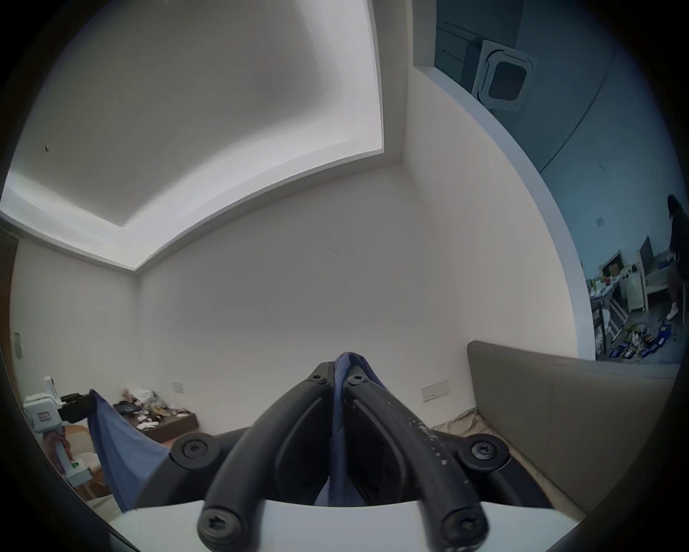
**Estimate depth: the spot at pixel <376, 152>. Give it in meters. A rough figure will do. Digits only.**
1.3

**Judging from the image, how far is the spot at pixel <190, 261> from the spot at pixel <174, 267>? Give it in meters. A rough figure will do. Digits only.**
0.3

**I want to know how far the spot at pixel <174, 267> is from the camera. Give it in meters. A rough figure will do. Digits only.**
1.6

